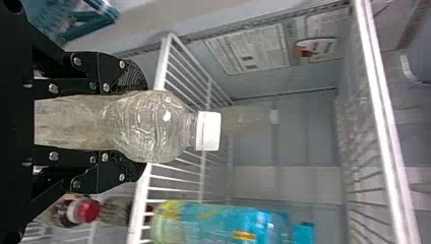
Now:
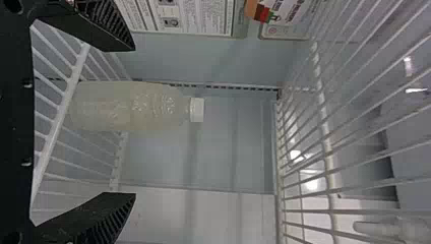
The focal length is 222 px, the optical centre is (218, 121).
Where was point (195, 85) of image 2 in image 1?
[272, 95]
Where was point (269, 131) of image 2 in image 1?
[334, 119]
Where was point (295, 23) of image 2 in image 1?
[331, 53]
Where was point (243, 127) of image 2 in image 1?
[311, 120]
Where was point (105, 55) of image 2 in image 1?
[216, 90]
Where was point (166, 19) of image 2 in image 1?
[248, 66]
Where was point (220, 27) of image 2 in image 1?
[282, 63]
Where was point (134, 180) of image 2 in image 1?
[241, 162]
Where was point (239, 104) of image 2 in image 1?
[306, 103]
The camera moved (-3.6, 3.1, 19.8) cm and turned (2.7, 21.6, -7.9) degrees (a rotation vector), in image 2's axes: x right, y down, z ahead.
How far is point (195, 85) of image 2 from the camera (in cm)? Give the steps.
Same point in image 1: (272, 95)
Lens distortion: small
Without the rotation = (272, 95) rotated by (-2.7, -21.6, 7.9) degrees = (190, 108)
Parallax in y = 108 - 85 = 23 px
Pixels from centre = 108 - 121 = -13 px
Depth = (focal length * move down - pixels from centre * move ahead) / parallax = (222 * 3.1 - (-13) * 19.8) / 23 = (688.2 - (-257.4)) / 23 = 945.6 / 23 = 41.1 cm
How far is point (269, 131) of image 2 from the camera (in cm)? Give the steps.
Same point in image 1: (334, 119)
Lens distortion: small
Without the rotation = (334, 119) rotated by (-2.7, -21.6, 7.9) degrees = (240, 138)
Parallax in x = 240 - 269 = -29 px
Pixels from centre = 240 - 218 = 22 px
Depth = (focal length * move right - pixels from centre * move ahead) / parallax = (222 * (-3.6) - 22 * 19.8) / (-29) = (-799.2 - 435.6) / (-29) = -1234.8 / (-29) = 42.6 cm
